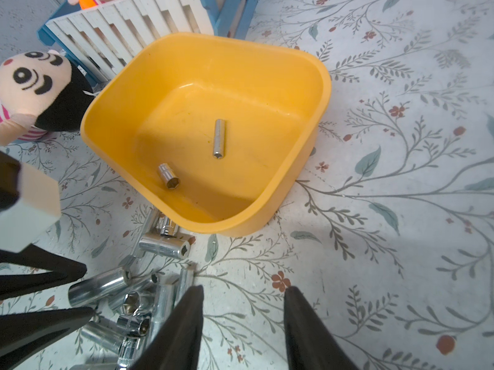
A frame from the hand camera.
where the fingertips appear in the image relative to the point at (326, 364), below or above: above
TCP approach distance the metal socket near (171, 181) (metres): 0.140
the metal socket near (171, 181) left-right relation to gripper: left
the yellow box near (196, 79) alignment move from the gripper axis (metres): left: 0.066, up: 0.078
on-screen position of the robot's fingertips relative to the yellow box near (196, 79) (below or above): below
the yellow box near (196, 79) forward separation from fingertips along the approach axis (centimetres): 25.8
